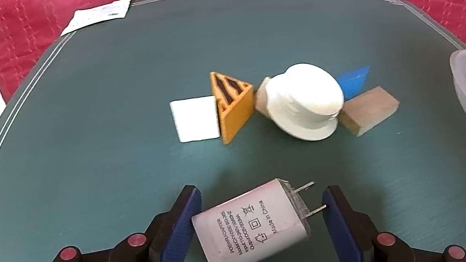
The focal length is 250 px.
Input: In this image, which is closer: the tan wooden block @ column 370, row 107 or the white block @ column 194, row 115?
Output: white block
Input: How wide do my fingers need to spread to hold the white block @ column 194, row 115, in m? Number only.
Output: 0.031
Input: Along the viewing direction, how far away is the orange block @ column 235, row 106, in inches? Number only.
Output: 7.0
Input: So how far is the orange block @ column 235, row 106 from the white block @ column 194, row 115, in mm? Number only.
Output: 30
